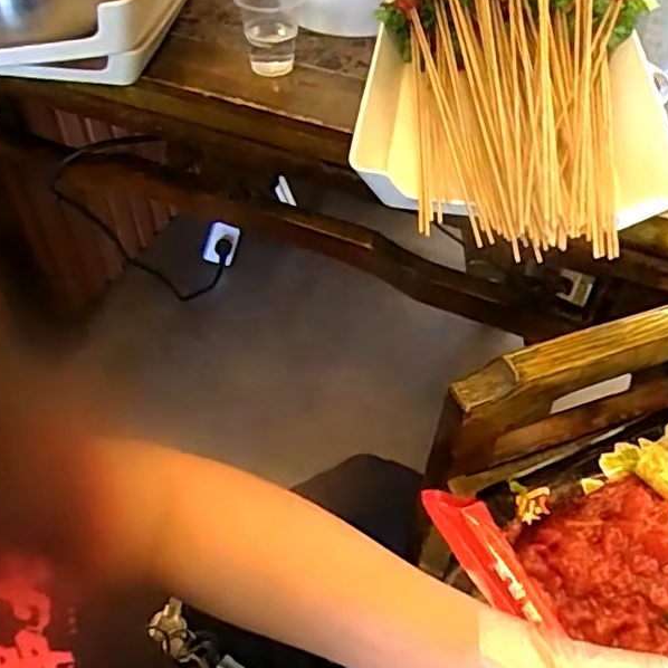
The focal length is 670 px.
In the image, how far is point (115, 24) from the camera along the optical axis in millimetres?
607

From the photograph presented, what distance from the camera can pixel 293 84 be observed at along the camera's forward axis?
72.8cm

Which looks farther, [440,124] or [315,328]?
[315,328]

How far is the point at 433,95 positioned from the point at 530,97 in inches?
4.56

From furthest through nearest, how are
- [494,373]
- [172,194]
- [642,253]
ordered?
[172,194] → [642,253] → [494,373]

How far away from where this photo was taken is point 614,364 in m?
0.461

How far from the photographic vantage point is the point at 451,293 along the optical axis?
718 mm

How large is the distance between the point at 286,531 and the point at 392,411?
3.421ft

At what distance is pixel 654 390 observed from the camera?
0.561 metres

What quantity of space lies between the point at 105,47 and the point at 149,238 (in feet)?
3.891

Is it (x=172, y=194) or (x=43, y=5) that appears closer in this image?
(x=43, y=5)

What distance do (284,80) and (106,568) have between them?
1.840ft

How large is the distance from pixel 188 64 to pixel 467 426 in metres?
0.553

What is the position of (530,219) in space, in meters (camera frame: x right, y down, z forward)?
(0.136, -0.080, 0.461)

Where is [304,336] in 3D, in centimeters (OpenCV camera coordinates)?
(-7.0, 0.5, 156.5)

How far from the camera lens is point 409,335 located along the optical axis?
1.399 meters

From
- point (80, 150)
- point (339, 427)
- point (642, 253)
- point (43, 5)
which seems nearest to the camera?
point (642, 253)

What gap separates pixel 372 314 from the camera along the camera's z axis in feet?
4.841

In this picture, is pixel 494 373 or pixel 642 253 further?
pixel 642 253

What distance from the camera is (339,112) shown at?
0.648 metres

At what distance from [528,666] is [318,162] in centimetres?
51.1

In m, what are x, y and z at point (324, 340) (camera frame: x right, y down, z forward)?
(-0.022, 0.013, 1.537)

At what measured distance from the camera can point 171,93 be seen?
0.734m
